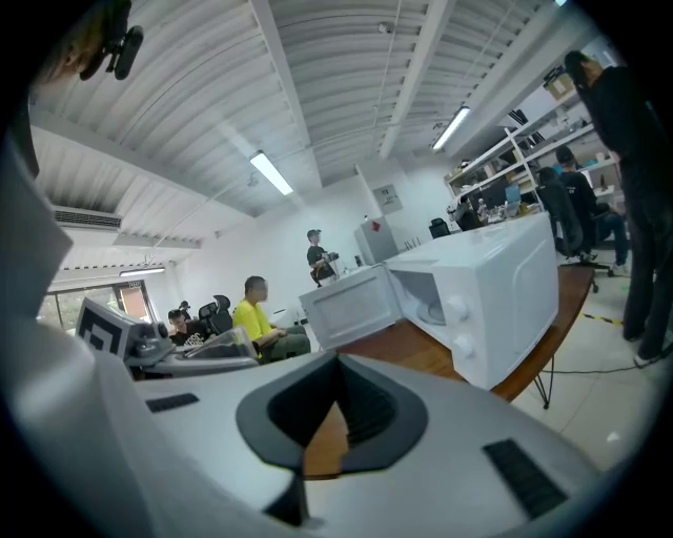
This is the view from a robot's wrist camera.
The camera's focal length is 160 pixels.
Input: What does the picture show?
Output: A gripper's fisheye view of an open white microwave on a wooden table, in a workspace with several people.
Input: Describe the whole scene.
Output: A wide fisheye view shows a bright indoor workspace with a ribbed white ceiling and strip lights. A white appliance with its door open sits on a wooden table in front of a pale gripper with dark jaws. Several people are sitting or standing around the room, and there are shelves on the right.
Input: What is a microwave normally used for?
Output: Heating food
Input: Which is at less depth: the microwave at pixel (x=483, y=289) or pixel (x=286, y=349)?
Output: The microwave at pixel (x=483, y=289).
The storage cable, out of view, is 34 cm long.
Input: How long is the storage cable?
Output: 34 cm
